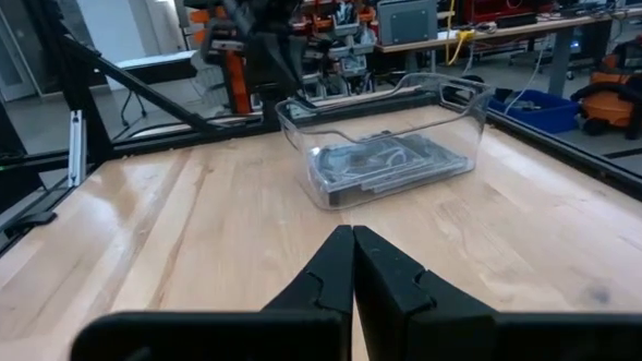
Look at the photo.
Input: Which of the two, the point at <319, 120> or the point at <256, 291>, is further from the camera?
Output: point at <319, 120>
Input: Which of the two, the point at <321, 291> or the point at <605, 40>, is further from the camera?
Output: point at <605, 40>
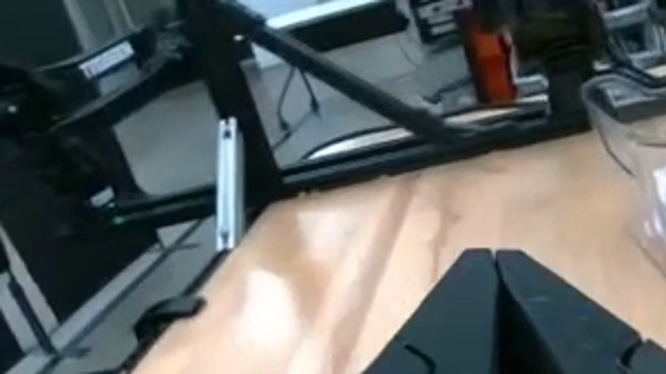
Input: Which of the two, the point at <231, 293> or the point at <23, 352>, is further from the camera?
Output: point at <23, 352>
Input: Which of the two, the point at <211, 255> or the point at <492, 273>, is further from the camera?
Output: point at <211, 255>
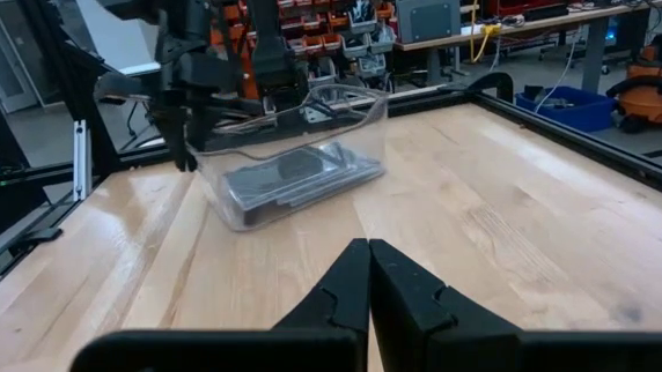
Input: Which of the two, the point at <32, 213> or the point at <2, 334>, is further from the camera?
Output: point at <32, 213>
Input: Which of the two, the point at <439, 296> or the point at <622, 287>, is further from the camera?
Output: point at <622, 287>
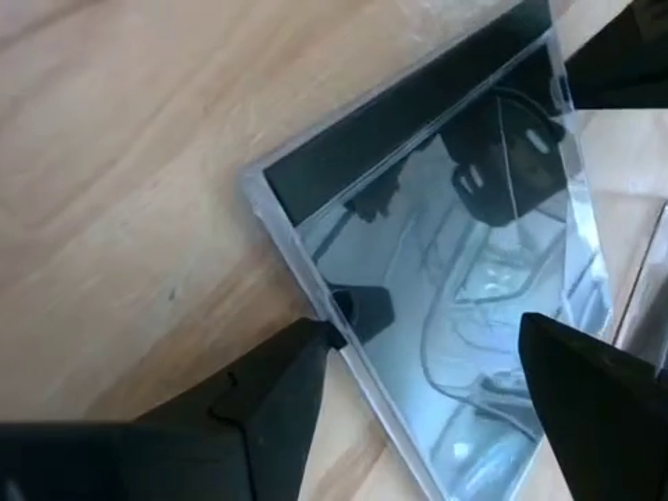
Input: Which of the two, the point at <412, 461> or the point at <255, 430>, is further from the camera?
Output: point at <412, 461>
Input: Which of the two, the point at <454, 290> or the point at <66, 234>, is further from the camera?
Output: point at <454, 290>
